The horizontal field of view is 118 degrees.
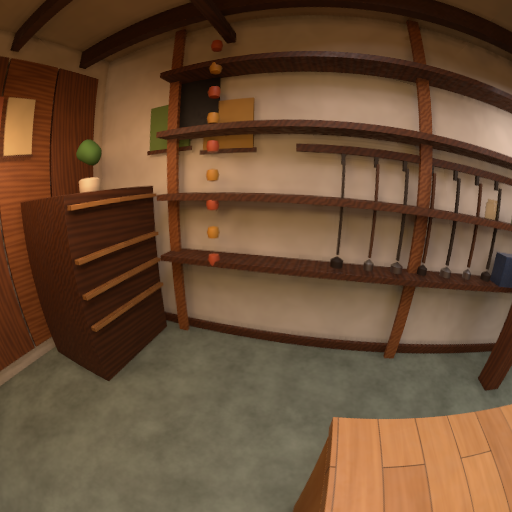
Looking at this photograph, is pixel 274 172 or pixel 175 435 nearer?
pixel 175 435

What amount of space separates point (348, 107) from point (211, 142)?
109.3 cm

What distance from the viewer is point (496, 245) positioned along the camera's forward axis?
59.11 inches

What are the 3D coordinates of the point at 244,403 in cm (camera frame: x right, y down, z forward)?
(-8.2, 104.7, 154.3)

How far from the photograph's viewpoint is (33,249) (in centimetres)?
142.2

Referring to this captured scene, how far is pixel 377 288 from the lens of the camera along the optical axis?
1933mm

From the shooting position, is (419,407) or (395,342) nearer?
(419,407)

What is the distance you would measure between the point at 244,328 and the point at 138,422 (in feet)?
4.382

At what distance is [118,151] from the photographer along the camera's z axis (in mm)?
2202

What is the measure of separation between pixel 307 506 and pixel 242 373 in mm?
1405

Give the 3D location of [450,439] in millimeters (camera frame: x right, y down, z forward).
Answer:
(539, 508, 396)

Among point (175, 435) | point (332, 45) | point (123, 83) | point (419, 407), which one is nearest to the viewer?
point (175, 435)

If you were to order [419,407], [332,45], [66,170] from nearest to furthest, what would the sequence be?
[419,407] < [332,45] < [66,170]

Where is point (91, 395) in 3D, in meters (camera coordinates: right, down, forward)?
(-1.265, 1.072, 1.396)

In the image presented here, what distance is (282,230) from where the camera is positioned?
201.2 centimetres

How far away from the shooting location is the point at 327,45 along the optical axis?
57.24 inches

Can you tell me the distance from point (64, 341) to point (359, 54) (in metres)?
3.251

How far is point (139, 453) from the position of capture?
40.91 inches

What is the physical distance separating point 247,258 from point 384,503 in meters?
1.817

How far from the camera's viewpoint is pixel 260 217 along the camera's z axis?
6.655 ft

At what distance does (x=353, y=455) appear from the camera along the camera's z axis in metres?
0.436

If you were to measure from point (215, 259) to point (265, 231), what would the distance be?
0.478m
